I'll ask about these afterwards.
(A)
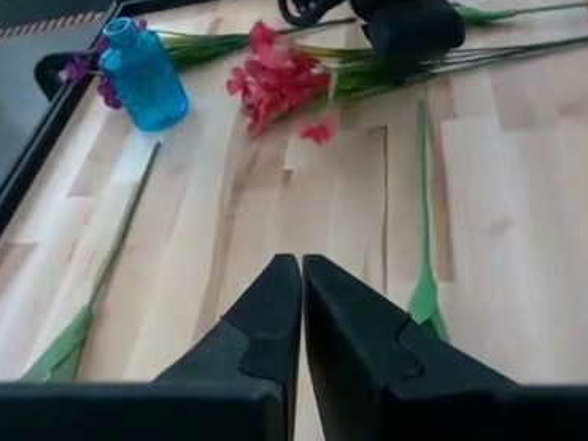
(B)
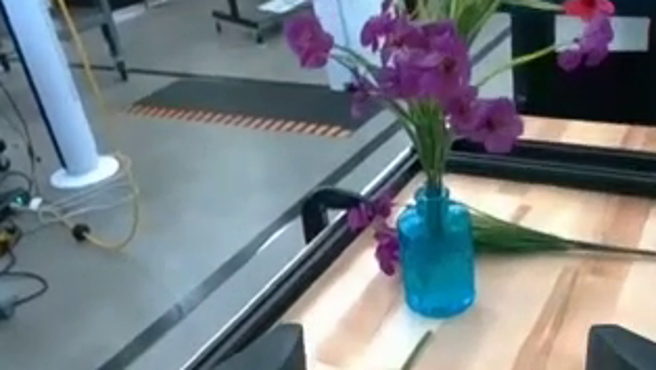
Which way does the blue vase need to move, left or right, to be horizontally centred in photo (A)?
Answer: right
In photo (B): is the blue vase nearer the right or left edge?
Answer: right
